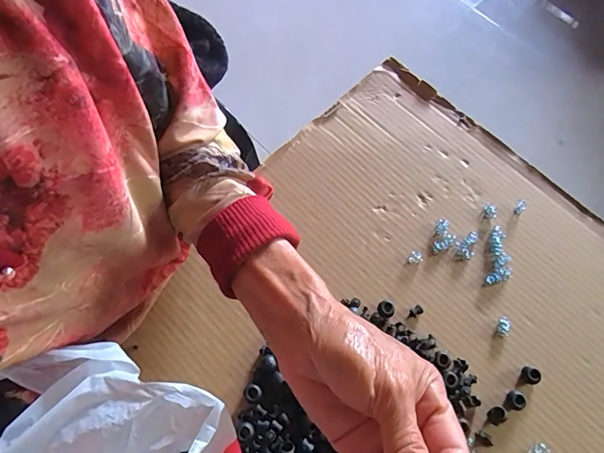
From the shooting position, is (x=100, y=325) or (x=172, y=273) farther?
(x=172, y=273)

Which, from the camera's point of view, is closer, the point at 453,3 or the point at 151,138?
the point at 151,138

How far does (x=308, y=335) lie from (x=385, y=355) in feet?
0.141

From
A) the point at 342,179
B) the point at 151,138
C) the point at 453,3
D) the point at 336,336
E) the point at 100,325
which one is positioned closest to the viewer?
the point at 336,336

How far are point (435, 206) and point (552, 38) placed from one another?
107.2cm

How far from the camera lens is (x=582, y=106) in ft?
3.651

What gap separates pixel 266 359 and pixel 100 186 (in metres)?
0.195

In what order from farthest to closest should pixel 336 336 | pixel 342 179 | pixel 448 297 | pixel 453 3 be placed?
pixel 453 3
pixel 342 179
pixel 448 297
pixel 336 336

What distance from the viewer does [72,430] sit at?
0.255 meters

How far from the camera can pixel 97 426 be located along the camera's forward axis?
246 millimetres

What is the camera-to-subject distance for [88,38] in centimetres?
21.5

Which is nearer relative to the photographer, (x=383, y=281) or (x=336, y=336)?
(x=336, y=336)

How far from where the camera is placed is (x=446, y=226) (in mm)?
391

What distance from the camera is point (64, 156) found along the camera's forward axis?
8.86 inches

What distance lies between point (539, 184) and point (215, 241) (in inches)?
13.14

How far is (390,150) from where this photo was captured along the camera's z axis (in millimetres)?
429

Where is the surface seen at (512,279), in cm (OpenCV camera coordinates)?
(20.1, 5.0, 37.7)

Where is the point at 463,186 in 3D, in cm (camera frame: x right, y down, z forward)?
(16.6, -4.1, 41.2)

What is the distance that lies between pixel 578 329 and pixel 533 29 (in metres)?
1.149

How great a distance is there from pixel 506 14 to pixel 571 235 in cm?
108.4

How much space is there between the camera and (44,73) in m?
0.201

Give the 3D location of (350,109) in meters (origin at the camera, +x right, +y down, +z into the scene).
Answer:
(0.054, -0.128, 0.446)

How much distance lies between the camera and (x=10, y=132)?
0.200 meters
